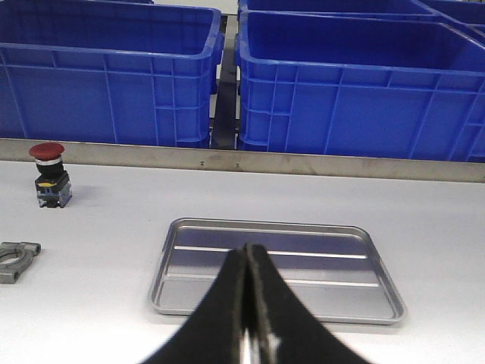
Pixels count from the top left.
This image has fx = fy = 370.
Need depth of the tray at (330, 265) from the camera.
15.3 inches from the camera.
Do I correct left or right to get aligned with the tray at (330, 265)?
I'd say right.
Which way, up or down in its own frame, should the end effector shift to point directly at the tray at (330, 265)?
Move down.
